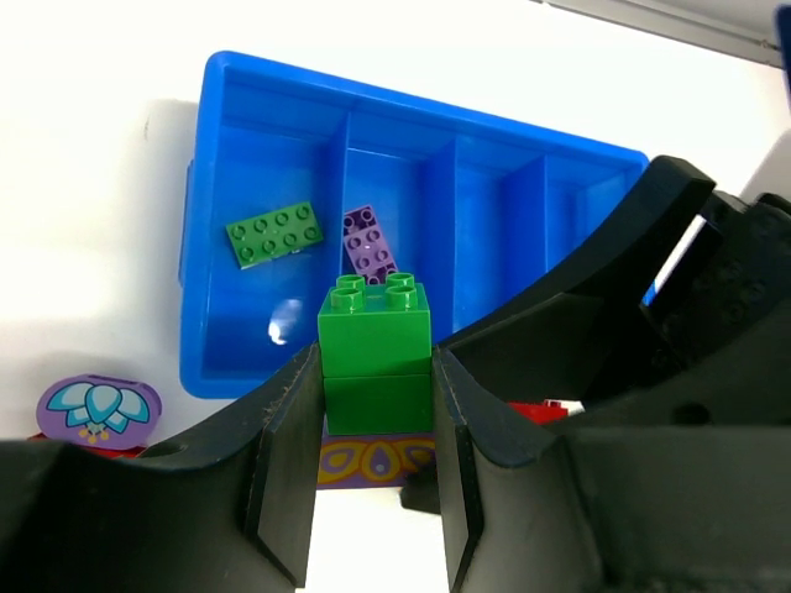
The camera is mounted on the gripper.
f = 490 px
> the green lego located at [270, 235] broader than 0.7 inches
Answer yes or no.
yes
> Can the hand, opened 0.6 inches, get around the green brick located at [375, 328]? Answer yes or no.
no
